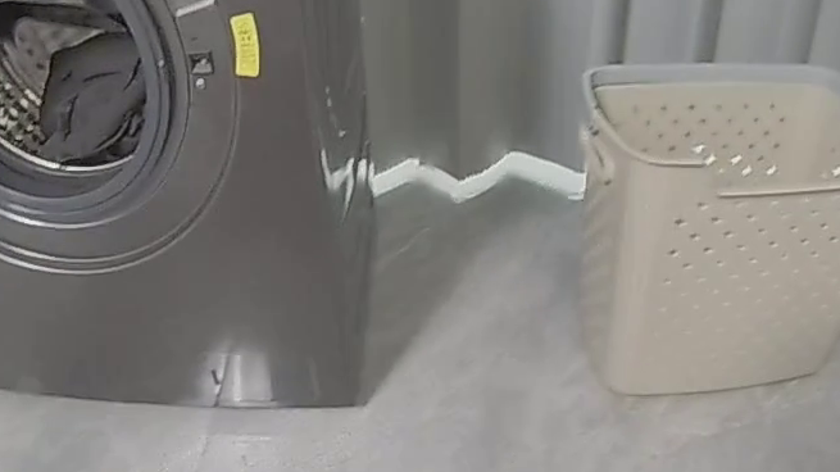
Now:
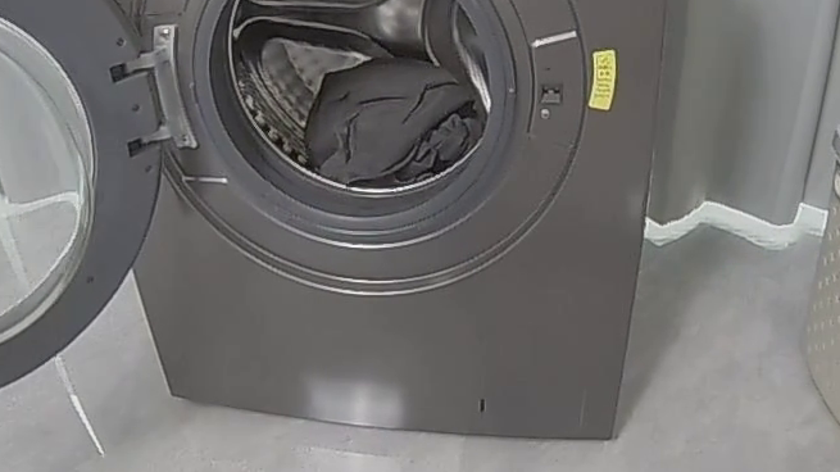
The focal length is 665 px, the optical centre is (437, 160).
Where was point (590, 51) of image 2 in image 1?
[229, 17]
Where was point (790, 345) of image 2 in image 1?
[569, 300]
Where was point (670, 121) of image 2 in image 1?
[436, 76]
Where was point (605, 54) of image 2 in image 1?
[244, 19]
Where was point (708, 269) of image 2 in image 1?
[501, 223]
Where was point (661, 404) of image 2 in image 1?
[418, 367]
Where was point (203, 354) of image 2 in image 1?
out of view
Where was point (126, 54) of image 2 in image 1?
out of view
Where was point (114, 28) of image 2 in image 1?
out of view
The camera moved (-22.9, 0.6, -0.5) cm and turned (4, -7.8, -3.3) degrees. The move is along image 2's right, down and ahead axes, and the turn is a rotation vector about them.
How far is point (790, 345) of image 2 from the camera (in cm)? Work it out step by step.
Match in image 1: (569, 300)
Lens distortion: too large to triangulate
Depth ≈ 92.7 cm
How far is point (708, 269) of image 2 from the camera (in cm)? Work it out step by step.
Match in image 1: (501, 223)
Lens distortion: too large to triangulate
Depth ≈ 113.1 cm
